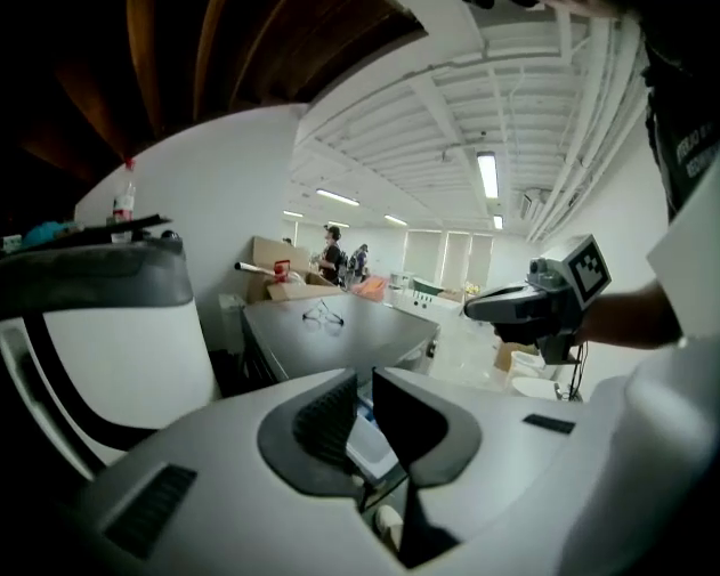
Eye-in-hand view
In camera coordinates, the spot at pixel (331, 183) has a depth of 361.8 centimeters.
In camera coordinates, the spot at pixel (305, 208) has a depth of 556.0 centimeters.
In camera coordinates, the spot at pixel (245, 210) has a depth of 123.1 centimeters.
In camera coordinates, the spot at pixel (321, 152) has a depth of 210.0 centimeters.
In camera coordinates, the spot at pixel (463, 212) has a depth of 410.1 centimeters.
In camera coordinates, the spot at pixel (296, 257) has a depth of 161.6 centimeters.
